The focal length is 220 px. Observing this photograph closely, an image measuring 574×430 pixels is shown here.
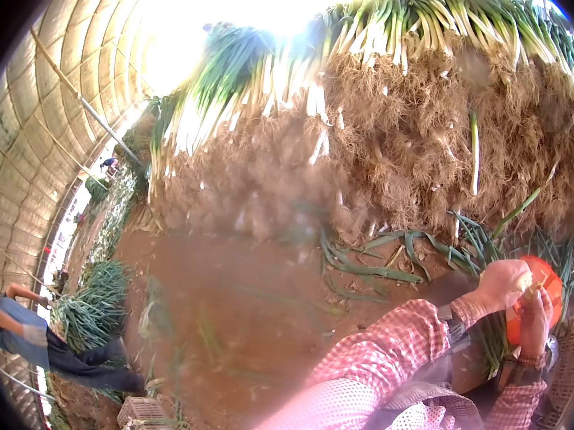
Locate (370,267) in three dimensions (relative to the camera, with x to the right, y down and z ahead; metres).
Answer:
(0.335, 0.210, 0.826)

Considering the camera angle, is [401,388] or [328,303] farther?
[328,303]

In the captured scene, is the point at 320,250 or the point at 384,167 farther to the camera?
the point at 320,250

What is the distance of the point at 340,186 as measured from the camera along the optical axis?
2.767ft

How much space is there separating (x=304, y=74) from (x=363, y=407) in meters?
0.893

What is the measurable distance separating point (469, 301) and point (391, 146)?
1.861ft

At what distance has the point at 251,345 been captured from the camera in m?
0.819

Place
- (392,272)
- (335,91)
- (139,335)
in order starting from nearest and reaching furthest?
(335,91)
(392,272)
(139,335)

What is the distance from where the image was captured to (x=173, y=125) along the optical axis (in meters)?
1.061

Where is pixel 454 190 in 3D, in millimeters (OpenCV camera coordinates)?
(592, -97, 617)

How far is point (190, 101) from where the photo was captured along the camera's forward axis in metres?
0.935

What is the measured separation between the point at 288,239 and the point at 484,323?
0.919 metres

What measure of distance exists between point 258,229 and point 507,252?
116.4cm

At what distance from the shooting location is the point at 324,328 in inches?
29.20

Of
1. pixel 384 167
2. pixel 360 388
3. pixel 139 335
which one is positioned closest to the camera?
pixel 360 388

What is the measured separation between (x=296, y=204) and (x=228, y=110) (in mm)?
532

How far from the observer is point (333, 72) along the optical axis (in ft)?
1.940

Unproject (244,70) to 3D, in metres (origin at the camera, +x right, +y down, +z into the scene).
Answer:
(-0.222, -0.709, 0.899)

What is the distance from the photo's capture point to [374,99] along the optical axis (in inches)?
22.22

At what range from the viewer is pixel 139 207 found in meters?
2.780

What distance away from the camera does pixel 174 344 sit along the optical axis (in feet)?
3.498

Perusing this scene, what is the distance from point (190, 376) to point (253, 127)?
51.29 inches

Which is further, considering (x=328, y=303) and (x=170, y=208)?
(x=170, y=208)
